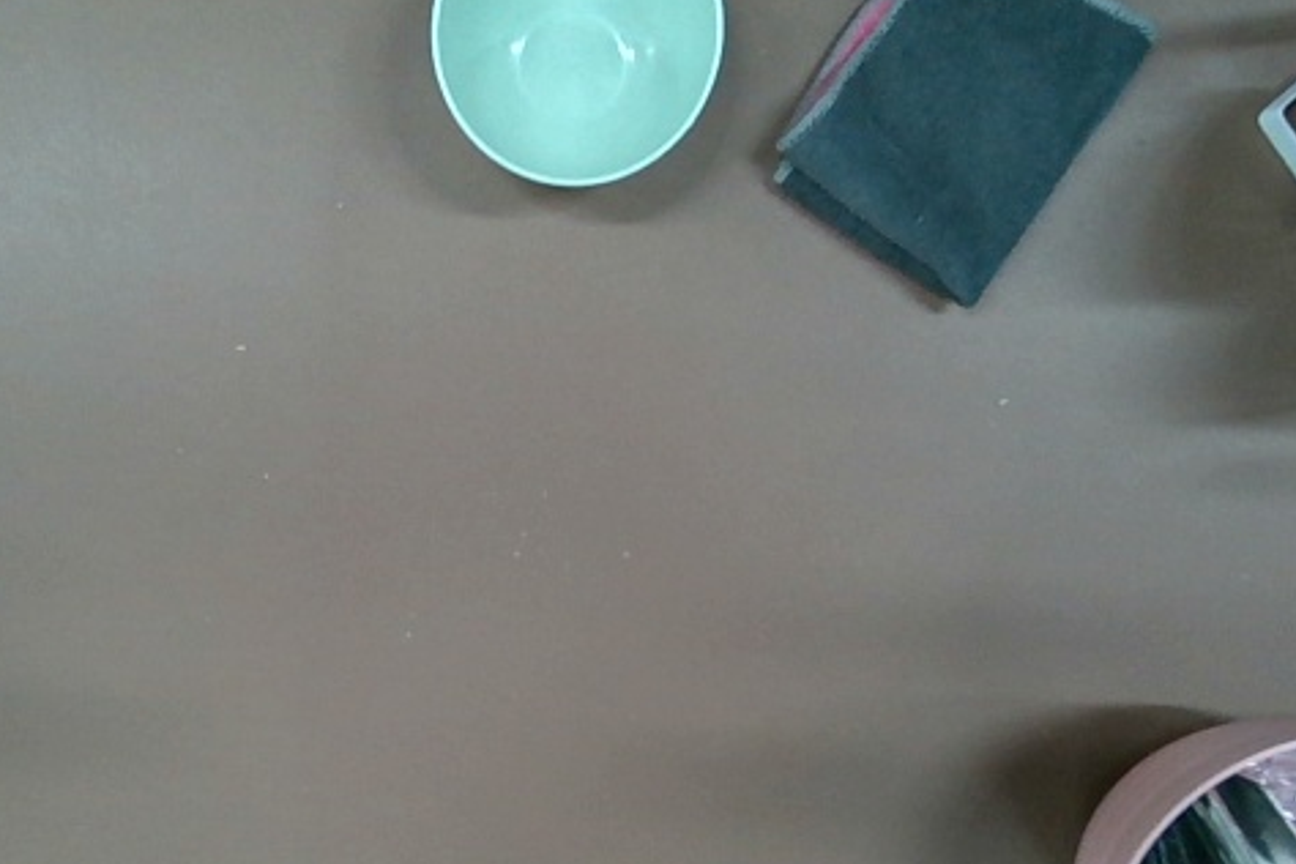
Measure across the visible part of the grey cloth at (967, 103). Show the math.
True span ≈ 10.8 cm
Opposite edges: (873, 39), (1065, 171)
Span in the image = √((1065 - 873)² + (171 - 39)²) = 233 px
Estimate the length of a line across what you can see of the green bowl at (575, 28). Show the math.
True span ≈ 12.3 cm
Opposite edges: (433, 53), (720, 53)
Span in the image = 720 - 433 = 287 px
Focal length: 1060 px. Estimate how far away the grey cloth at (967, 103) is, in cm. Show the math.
Distance = focal length · true span / span in the image = 1060 · 10.8 / 233 = 49.1 cm
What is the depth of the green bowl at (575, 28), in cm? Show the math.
Distance = focal length · true span / span in the image = 1060 · 12.3 / 287 = 45.4 cm
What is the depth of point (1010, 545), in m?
0.53
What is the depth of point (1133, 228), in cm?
49.3
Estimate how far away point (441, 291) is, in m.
0.51
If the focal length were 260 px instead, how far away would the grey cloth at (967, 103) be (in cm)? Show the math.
Distance = focal length · true span / span in the image = 260 · 10.8 / 233 = 12.1 cm
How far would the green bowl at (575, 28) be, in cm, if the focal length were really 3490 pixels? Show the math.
Distance = focal length · true span / span in the image = 3490 · 12.3 / 287 = 149.6 cm
